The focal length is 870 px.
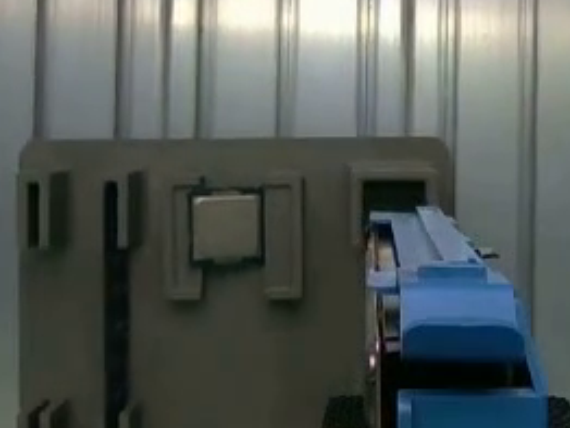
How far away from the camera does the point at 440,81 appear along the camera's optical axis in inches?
16.52

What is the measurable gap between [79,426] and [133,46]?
7.27 inches

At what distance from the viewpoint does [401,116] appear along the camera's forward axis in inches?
16.62

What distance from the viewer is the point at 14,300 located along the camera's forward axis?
44.8cm

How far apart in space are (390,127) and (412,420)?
0.31 metres

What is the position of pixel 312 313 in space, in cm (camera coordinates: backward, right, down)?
(-42.7, 1.4, 4.7)

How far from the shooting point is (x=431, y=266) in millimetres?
141

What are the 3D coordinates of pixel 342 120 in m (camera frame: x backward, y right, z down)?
(-0.425, 0.029, -0.046)

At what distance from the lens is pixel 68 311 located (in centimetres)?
43.8

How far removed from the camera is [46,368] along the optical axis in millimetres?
442

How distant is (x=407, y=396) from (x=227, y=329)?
0.31 metres

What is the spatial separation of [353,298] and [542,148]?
4.67 inches

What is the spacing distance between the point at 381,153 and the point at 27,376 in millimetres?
202

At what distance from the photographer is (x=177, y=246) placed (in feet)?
1.38

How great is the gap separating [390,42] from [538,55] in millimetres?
74

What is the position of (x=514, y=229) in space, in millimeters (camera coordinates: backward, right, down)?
(-422, 114, 8)

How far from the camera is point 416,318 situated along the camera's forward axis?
128mm

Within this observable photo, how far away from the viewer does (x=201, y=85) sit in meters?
0.43
